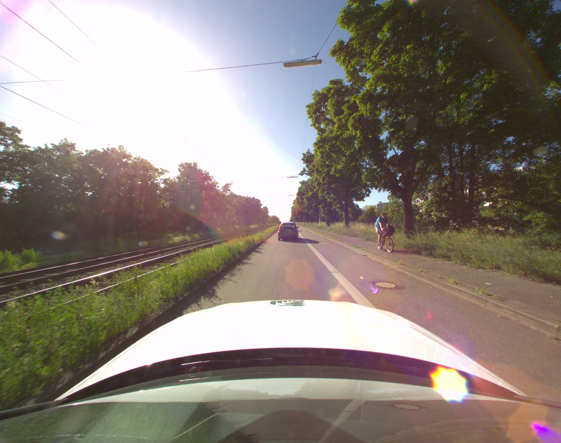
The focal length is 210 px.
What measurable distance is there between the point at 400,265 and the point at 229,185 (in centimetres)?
5924

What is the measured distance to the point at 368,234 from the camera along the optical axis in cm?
1457

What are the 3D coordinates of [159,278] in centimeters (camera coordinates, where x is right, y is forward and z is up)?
(-285, 478, -131)

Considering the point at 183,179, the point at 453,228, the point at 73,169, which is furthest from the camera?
the point at 183,179

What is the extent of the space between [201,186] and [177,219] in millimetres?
10825

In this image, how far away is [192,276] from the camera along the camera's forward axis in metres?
4.81

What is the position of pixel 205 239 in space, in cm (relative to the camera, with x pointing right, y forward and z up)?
(-806, 2145, -199)

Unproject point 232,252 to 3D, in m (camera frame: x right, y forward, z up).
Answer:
(-1.98, 8.11, -1.22)

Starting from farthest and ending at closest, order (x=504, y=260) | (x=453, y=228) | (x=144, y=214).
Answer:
(x=144, y=214), (x=453, y=228), (x=504, y=260)

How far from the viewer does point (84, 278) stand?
6608mm

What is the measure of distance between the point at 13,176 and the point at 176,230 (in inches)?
1047

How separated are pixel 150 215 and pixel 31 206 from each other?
16954 mm

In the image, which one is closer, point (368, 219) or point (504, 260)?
point (504, 260)

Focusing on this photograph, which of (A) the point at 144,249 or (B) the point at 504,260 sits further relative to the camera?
(A) the point at 144,249

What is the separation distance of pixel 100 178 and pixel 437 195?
3293cm

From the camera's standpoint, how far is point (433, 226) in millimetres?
14069

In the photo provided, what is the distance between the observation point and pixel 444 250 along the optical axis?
678cm

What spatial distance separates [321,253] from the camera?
983cm

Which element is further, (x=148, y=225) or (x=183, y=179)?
(x=183, y=179)

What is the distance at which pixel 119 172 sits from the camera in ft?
91.1

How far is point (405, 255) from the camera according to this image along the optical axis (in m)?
8.18

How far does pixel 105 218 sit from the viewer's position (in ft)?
96.2

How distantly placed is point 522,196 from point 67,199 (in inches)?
1542
